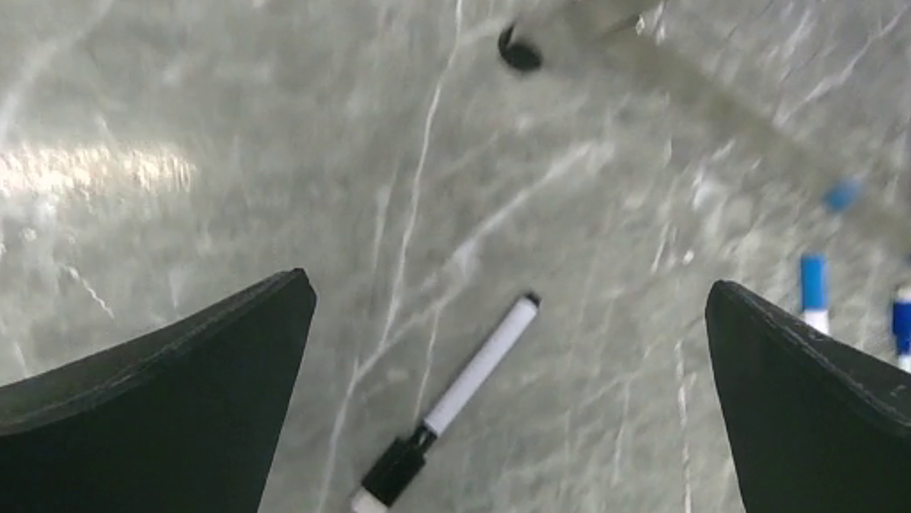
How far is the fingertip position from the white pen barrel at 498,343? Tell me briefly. Measured at the fingertips, my distance to the white pen barrel at 498,343 is 6.1 inches.
